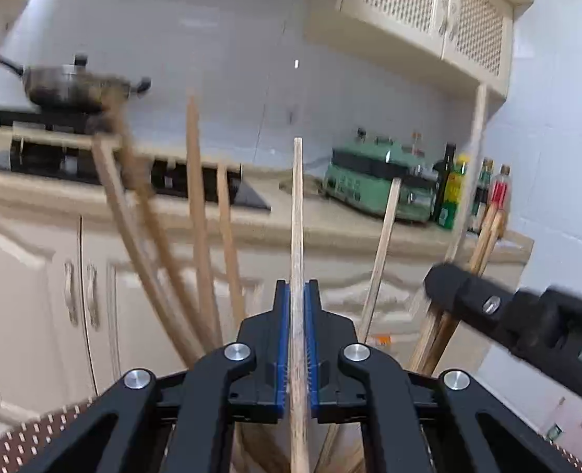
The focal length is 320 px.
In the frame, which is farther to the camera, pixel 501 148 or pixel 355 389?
pixel 501 148

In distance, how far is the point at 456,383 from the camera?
0.067 m

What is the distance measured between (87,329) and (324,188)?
78.0cm

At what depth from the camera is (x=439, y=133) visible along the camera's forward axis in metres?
1.249

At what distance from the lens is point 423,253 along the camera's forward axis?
700mm

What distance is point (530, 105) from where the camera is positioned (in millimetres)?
847

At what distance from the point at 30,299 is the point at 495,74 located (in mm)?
1525

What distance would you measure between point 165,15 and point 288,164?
2.277ft

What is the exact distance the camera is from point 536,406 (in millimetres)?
707

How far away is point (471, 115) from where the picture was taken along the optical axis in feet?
3.688

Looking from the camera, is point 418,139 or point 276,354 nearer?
point 276,354

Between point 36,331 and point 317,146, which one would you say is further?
point 317,146

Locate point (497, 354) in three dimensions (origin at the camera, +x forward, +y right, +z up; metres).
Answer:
(0.918, 0.722, -0.434)

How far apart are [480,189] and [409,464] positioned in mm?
1086

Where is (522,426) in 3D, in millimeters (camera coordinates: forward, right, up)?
(51, 54, -47)

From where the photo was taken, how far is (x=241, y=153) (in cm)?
107.3

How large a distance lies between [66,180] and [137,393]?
60.1 cm

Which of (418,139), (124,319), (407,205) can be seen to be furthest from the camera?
(418,139)

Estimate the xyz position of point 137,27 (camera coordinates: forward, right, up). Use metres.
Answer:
(0.818, -0.521, 0.680)

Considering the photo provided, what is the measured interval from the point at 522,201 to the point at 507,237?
0.135 metres

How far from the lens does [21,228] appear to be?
43.9 cm

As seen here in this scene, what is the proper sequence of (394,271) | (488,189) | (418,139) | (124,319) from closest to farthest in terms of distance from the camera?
(124,319) → (394,271) → (488,189) → (418,139)

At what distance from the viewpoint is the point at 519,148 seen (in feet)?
2.981
